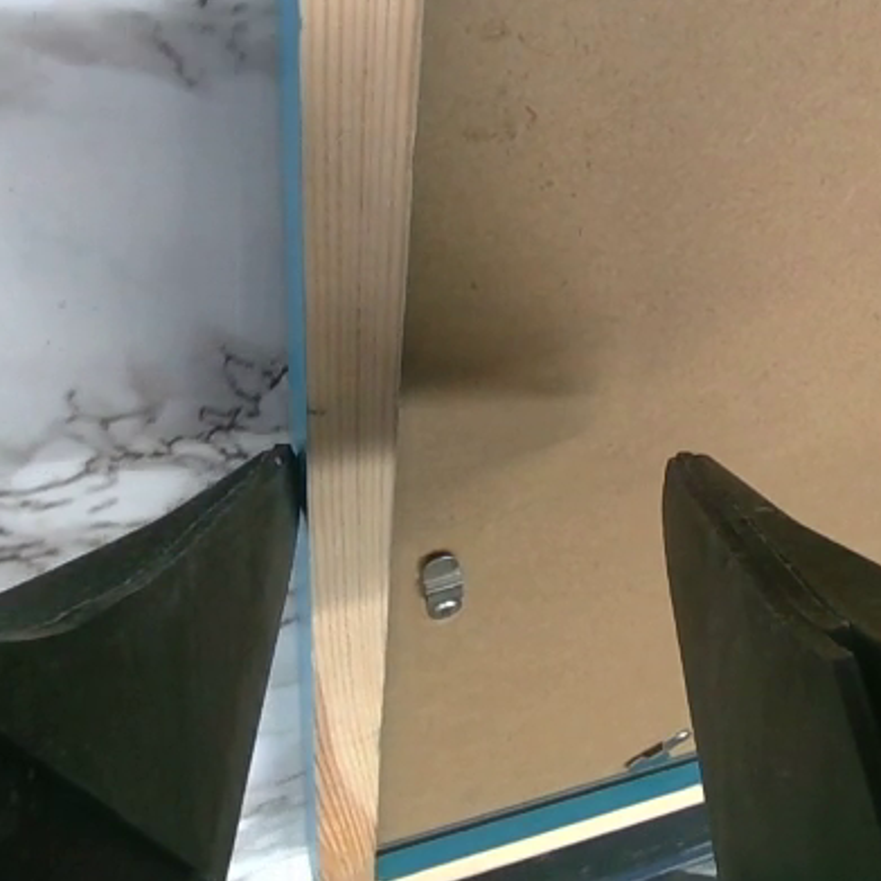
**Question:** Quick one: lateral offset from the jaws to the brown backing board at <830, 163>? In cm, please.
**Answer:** right: 6.1cm

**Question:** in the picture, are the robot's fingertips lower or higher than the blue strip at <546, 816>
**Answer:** higher

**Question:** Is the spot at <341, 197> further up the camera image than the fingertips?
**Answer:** yes

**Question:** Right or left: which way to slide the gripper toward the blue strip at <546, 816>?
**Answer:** right

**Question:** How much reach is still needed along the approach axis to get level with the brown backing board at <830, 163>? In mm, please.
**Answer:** 48mm

